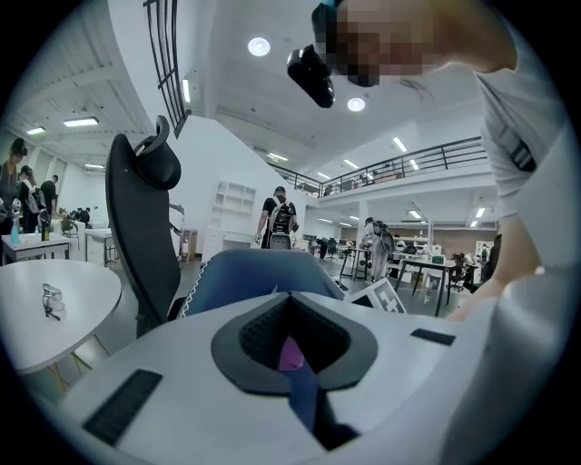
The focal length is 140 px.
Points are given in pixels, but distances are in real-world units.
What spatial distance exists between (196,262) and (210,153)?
2417 millimetres

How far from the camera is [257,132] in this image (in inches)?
226.35

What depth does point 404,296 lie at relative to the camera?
172.9cm

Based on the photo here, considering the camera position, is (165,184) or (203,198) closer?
(165,184)

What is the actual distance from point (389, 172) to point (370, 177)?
75.0cm

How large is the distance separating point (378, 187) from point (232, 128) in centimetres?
677.3

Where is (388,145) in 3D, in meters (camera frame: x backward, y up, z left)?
(-4.577, 3.517, -4.287)

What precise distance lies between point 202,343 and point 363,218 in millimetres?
4582

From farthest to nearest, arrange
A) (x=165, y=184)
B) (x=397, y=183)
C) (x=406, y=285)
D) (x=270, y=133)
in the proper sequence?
(x=270, y=133) > (x=397, y=183) > (x=406, y=285) > (x=165, y=184)

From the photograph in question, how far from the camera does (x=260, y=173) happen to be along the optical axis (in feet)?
10.662

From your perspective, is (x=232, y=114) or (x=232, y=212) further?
(x=232, y=114)

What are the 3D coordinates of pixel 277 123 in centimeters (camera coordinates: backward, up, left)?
(-513.2, 458.9, 51.7)

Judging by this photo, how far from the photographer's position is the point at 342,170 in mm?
7393

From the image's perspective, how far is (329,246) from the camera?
7214mm

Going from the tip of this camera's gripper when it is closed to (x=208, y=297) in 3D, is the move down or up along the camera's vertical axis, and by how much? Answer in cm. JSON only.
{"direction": "down", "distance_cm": 3.2}

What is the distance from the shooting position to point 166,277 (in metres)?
0.359

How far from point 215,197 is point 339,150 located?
566.3cm

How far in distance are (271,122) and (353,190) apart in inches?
178.78

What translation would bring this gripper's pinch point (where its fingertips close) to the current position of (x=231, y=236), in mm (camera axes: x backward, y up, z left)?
(-2260, -112, 1046)

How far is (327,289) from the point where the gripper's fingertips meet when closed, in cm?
24.6

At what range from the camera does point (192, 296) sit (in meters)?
0.135

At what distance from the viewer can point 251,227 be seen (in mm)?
3090

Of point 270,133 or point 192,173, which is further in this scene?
point 270,133

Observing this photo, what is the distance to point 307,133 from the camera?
5474 mm

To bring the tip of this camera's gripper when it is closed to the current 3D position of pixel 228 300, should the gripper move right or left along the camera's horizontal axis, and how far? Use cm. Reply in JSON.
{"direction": "left", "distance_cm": 8.7}

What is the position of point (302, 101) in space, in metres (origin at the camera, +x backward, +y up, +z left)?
(-3.901, 4.593, -0.494)

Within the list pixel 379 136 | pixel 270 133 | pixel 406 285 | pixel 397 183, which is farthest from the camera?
pixel 270 133
